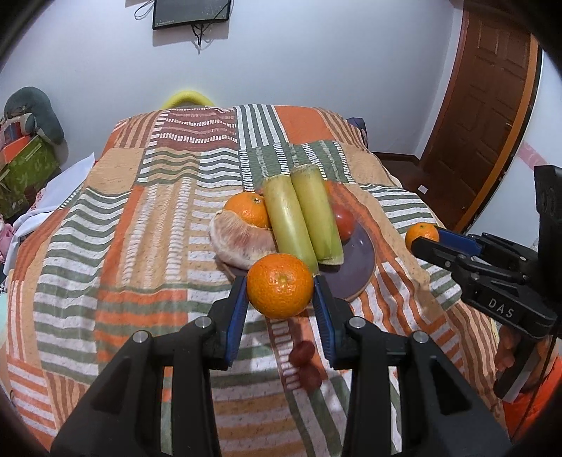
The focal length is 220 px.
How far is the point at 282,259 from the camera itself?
0.11 m

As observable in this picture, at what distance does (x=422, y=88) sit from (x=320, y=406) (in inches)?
84.57

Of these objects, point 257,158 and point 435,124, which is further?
point 435,124

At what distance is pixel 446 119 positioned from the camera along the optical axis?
4.506 ft

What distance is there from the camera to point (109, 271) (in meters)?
0.18

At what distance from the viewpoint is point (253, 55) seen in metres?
0.92

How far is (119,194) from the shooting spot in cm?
27.4

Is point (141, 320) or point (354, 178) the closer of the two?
point (141, 320)

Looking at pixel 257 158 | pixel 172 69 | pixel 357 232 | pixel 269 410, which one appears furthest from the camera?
pixel 172 69

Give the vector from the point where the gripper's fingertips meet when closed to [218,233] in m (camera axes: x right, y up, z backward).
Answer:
(-0.057, 0.029, -0.060)

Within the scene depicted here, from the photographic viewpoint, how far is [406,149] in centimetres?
180.8

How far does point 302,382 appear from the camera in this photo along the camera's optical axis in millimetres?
151

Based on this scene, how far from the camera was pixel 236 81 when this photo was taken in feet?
3.32

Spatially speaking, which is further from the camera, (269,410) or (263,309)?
(269,410)

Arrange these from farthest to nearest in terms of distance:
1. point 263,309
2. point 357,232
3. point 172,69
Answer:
point 172,69 > point 357,232 > point 263,309

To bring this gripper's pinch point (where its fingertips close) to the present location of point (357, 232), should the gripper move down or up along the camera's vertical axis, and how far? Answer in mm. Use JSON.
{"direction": "up", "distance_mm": 27}

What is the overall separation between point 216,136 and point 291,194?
0.29 m

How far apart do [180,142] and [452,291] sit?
0.55m

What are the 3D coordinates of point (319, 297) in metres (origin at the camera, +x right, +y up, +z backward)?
(0.018, -0.034, -0.098)

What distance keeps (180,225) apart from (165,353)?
0.685ft

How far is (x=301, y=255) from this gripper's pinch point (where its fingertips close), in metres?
0.07

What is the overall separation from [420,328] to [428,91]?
83.09 inches

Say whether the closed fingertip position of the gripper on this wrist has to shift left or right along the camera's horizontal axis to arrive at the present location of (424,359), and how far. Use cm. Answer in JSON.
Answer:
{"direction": "right", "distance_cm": 4.8}

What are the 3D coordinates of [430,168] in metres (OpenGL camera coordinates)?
(1.477, 0.581, -1.716)

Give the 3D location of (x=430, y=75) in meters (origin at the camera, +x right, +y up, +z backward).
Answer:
(1.302, 1.332, -1.196)

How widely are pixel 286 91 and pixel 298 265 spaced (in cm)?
133.5

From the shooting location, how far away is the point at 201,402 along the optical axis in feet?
0.13
